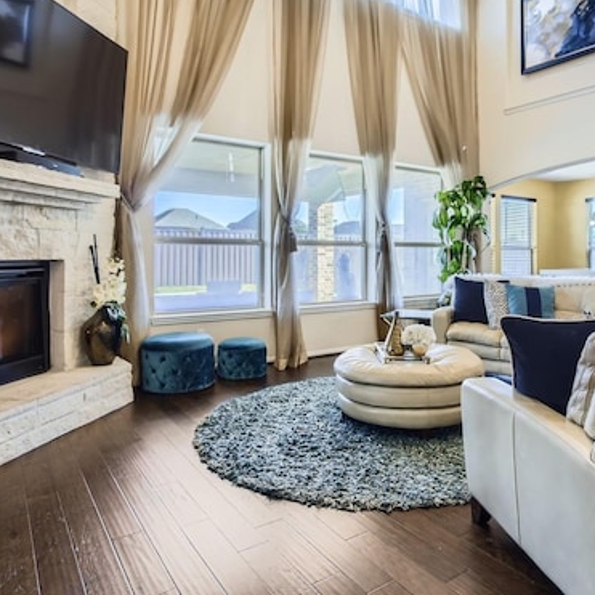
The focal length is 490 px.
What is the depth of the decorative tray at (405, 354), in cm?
330.1
